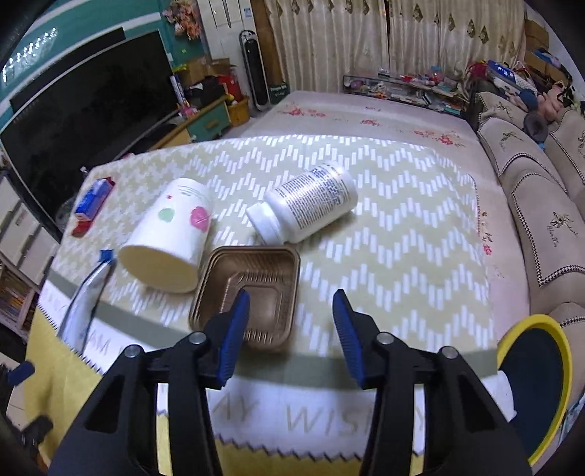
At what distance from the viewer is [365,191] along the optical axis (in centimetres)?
19.8

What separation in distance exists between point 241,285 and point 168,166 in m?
0.219

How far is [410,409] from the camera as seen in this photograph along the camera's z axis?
4.2 cm

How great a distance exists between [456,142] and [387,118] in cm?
55.9

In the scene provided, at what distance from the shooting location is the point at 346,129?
1.329 m

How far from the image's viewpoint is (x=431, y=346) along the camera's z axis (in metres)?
0.119

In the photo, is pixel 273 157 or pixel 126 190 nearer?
pixel 273 157

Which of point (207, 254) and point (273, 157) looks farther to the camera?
point (273, 157)

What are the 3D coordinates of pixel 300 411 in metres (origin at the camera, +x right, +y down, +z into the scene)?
(0.006, 0.106, 0.110)

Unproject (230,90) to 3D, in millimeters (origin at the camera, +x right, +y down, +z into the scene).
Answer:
(-574, -1430, 1748)

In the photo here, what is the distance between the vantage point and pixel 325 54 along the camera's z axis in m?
1.781

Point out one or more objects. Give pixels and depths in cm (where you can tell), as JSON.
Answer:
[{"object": "tipped paper cup", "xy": [172, 242], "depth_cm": 13.4}, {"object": "yellow-rimmed bin", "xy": [538, 385]}, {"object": "brown plastic tray", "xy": [256, 278], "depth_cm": 16.3}, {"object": "white pill bottle", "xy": [307, 205], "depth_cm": 15.8}]

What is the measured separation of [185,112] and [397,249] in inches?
73.19

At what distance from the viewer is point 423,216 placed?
17.0 centimetres

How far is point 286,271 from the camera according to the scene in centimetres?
15.7

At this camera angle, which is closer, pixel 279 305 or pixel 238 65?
pixel 279 305

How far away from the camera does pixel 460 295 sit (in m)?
0.128

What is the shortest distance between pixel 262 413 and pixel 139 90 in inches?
77.82
